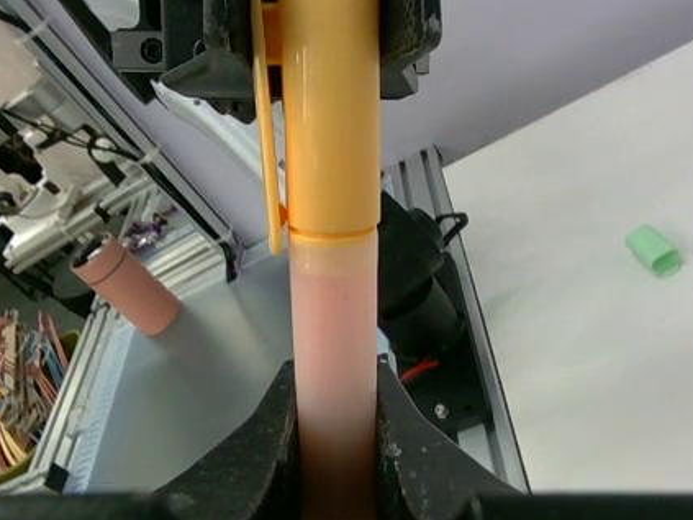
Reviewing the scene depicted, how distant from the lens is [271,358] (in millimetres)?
672

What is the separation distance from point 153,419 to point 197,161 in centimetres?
31.0

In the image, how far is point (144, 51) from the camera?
6.05 inches

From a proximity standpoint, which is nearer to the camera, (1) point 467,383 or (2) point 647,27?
(1) point 467,383

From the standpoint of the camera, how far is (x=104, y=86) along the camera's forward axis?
2.356 ft

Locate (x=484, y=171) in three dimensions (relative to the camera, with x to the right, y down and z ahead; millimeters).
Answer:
(149, -95, 699)

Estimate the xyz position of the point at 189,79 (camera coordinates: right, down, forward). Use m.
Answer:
(-0.033, -0.037, 0.135)

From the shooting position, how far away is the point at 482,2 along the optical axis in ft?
2.253

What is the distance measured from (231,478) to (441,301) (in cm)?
45.1

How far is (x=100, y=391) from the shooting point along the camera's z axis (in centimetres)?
81.9

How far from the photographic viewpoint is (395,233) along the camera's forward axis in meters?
0.463

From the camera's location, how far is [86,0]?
440 millimetres

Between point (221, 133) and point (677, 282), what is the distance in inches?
14.03

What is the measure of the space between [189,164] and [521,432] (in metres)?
0.521

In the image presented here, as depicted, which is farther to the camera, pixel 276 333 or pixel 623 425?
pixel 276 333

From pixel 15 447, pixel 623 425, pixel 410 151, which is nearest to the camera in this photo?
pixel 623 425

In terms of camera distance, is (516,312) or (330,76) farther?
(516,312)

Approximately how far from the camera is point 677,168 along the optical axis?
0.550m

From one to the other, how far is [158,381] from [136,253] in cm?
34.7

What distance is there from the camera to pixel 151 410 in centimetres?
72.4

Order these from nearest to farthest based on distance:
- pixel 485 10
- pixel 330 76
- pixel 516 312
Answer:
pixel 330 76 < pixel 516 312 < pixel 485 10

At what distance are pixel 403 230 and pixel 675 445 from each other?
0.225 m

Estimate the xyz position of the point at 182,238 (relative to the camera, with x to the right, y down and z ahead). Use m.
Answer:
(-0.253, -0.032, 0.995)
